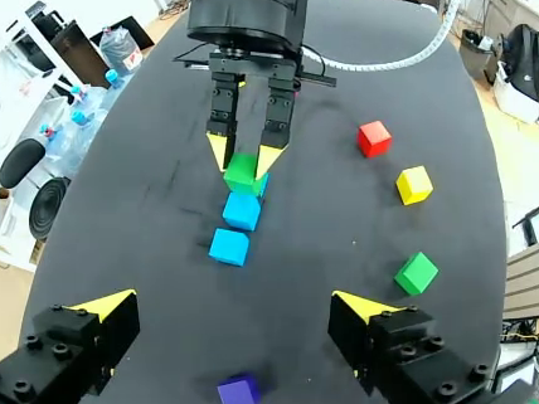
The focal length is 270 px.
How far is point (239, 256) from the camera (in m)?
0.269
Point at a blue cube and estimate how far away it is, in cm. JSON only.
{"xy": [229, 246], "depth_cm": 26.6}
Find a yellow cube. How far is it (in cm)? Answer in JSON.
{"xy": [414, 185], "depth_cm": 23.5}
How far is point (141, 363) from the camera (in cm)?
25.8
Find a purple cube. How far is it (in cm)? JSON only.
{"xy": [238, 393], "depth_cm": 19.8}
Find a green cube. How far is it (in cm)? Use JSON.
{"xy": [419, 271], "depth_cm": 20.1}
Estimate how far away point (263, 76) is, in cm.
19.6
